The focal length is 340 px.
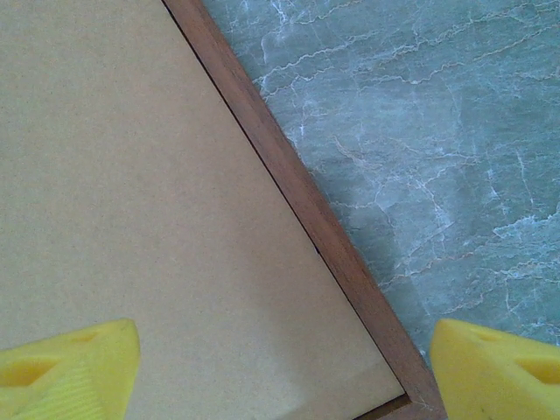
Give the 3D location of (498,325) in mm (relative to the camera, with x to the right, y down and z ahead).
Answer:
(110, 61, 173)

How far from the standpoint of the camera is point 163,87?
0.183 meters

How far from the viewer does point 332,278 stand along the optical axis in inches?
7.10

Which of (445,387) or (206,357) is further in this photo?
(206,357)

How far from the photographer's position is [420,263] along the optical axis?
17.5 cm

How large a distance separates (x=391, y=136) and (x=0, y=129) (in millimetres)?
220

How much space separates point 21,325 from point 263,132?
0.186 meters

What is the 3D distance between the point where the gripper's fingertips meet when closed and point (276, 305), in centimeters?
9.4

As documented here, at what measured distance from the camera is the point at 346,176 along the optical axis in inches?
6.93

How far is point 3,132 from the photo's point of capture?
19.7 centimetres

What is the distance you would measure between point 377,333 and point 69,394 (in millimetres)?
143

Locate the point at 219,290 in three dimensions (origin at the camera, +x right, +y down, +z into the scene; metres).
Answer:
(-0.035, 0.046, 0.188)

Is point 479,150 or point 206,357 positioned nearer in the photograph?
point 479,150

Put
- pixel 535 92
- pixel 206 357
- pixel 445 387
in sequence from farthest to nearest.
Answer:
pixel 206 357 > pixel 535 92 > pixel 445 387

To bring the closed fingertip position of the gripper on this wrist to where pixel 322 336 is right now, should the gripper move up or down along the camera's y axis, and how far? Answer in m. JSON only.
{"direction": "down", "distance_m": 0.034}

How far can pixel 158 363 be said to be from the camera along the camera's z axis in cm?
19.5

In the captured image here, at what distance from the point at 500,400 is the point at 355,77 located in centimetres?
14.8

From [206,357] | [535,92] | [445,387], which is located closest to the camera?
[445,387]

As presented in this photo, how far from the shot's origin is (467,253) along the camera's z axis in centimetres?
17.2

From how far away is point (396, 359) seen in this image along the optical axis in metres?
0.173

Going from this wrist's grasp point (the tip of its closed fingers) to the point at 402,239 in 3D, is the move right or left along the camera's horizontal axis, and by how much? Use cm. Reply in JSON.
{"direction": "right", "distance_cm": 6.1}

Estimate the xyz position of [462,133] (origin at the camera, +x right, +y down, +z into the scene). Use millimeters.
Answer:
(88, -36, 168)

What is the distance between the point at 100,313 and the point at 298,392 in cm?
12.2

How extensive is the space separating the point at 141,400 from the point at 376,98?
214mm

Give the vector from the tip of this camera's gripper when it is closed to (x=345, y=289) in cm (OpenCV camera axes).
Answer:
(3.1, 0.6, 8.0)

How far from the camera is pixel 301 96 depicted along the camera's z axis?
0.175m
